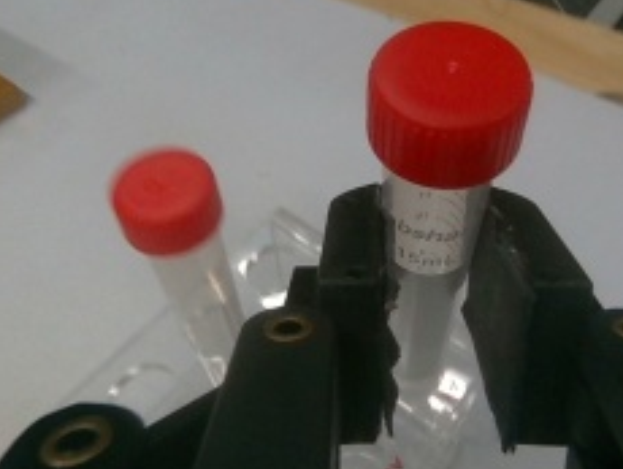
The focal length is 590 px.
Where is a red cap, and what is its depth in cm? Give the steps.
Position in the image: (448, 82)
Edges: (450, 23), (450, 188)
Apparent size = 188 - 23 = 165 px
Real size ≈ 1.8 cm
Depth = focal length · real size / apparent size = 590 · 1.8 / 165 = 6.4 cm
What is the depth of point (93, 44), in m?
0.355
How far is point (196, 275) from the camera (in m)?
0.125
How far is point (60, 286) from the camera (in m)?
0.248
